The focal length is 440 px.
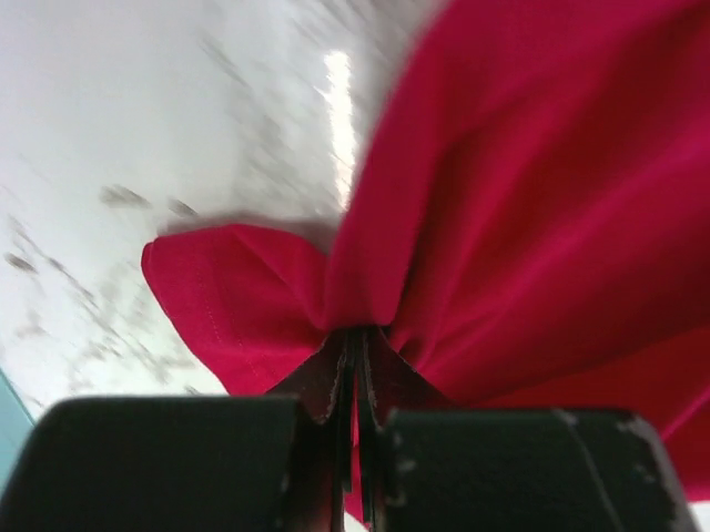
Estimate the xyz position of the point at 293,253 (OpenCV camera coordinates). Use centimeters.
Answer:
(-2.2, -0.5, 13.9)

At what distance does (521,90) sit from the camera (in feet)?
0.352

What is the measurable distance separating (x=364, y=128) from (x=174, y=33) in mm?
55

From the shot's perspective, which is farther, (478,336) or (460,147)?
(478,336)

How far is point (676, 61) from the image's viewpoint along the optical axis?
99 millimetres

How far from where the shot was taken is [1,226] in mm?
157

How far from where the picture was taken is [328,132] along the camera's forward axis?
0.120m

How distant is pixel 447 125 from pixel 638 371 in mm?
104

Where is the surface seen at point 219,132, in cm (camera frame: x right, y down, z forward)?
(-4.1, -3.9, 12.5)

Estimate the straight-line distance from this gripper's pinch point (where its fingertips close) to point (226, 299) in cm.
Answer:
4.7

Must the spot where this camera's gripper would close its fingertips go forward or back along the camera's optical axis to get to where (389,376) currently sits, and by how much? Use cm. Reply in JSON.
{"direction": "back", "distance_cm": 6.1}

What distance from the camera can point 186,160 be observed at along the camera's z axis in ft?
0.431

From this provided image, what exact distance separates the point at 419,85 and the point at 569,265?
6.9cm

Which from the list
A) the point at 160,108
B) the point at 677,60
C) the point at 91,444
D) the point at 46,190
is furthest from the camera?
the point at 46,190

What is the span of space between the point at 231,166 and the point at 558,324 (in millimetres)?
114

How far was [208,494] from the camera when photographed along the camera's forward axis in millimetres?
29

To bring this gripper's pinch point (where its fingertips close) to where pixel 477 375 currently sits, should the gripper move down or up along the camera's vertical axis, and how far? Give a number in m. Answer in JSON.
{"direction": "down", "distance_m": 0.020}

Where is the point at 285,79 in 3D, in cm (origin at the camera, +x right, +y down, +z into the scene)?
(-2.0, -5.0, 11.5)

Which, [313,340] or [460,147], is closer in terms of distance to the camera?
[460,147]

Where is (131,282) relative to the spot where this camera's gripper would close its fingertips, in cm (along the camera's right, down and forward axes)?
(-8.4, -1.3, 1.2)

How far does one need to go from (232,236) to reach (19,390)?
0.523 ft

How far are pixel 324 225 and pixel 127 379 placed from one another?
0.126m

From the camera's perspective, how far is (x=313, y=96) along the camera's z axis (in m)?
0.116

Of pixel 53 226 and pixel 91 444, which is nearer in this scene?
pixel 91 444

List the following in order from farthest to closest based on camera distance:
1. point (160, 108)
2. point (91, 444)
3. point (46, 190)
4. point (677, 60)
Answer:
point (46, 190) > point (160, 108) > point (677, 60) > point (91, 444)

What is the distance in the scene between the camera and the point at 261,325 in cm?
15.6

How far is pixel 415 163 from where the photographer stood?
11.7 centimetres
